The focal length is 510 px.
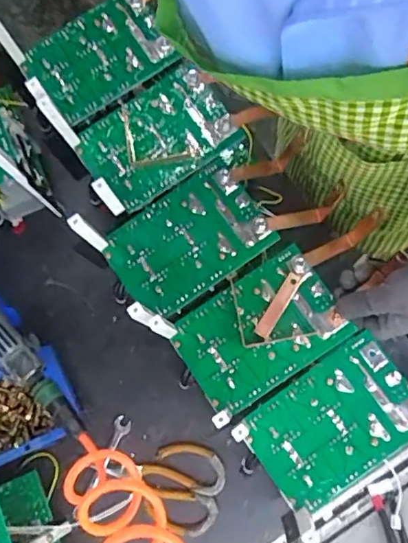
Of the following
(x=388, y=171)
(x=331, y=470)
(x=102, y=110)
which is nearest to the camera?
(x=331, y=470)

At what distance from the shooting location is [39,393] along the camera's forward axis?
0.55 meters

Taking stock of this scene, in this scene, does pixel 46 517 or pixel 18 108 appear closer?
pixel 46 517

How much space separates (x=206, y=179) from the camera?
0.57m

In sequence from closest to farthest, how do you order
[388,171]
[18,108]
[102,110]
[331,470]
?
[331,470] < [388,171] < [102,110] < [18,108]

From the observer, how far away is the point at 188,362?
528mm

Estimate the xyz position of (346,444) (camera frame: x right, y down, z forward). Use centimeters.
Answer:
(14.0, 17.0, 49.2)

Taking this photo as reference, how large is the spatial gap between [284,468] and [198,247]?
0.24m

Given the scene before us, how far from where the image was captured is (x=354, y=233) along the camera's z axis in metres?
0.55

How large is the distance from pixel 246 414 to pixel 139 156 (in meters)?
0.30

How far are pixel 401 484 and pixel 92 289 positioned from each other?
0.46 meters

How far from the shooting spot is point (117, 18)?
614 millimetres

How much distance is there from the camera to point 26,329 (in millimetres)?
679

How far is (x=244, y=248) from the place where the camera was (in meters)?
0.55

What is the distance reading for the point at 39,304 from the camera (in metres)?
0.69

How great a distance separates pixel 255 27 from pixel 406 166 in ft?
1.04

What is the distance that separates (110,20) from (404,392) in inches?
20.61

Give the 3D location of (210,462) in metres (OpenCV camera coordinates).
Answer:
(0.008, 0.235, 0.622)

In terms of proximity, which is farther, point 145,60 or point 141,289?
point 145,60

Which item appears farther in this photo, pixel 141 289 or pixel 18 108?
pixel 18 108

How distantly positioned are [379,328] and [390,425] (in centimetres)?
9.6

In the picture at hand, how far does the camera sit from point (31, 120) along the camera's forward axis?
71.9cm

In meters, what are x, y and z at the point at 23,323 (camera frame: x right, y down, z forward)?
(-0.236, 0.069, 0.679)
